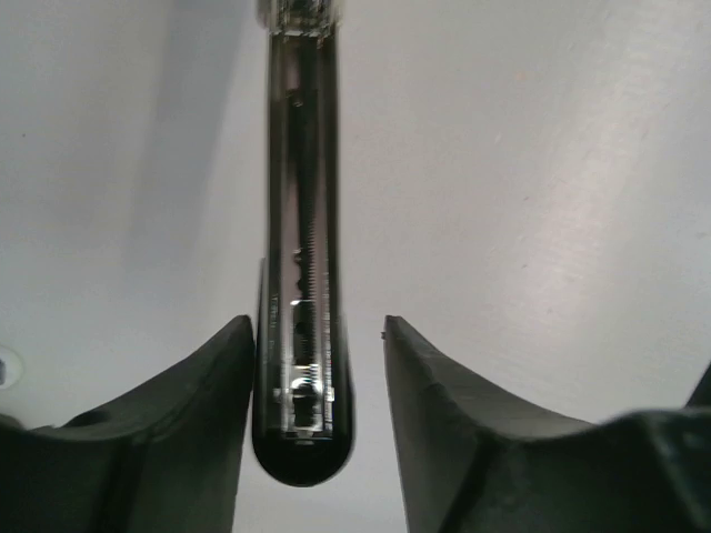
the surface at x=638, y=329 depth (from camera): 28.1 cm
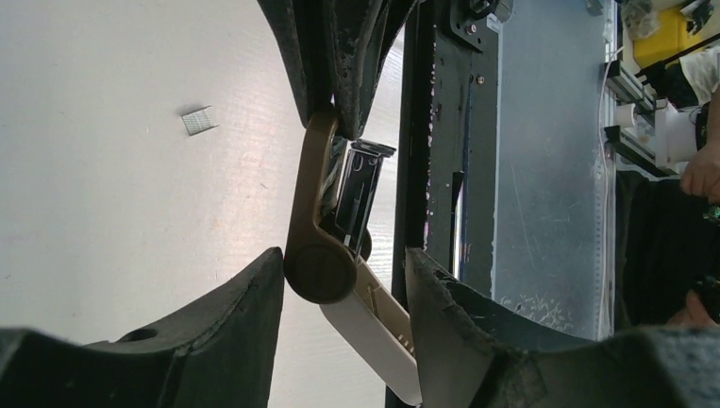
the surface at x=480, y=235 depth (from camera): 44.3 cm
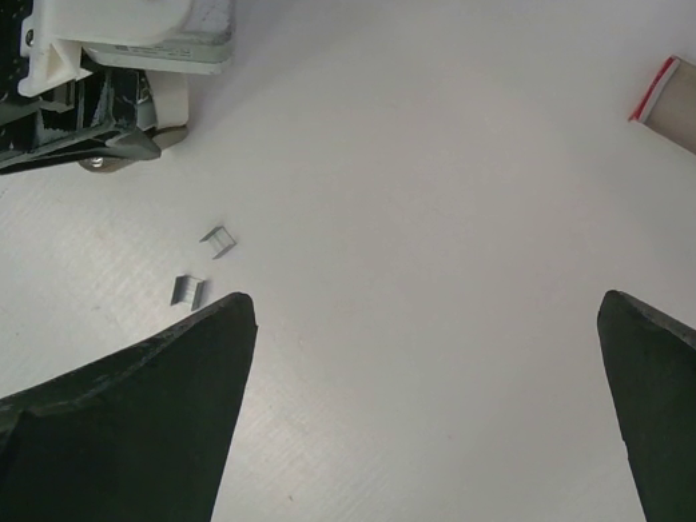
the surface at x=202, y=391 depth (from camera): 12.0 cm
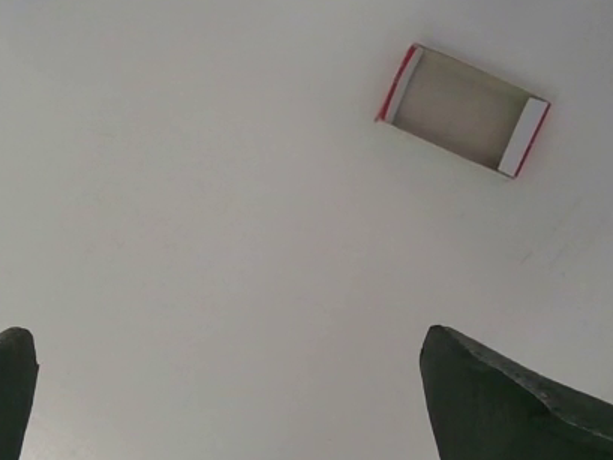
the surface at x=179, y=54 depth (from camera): 29.6 cm
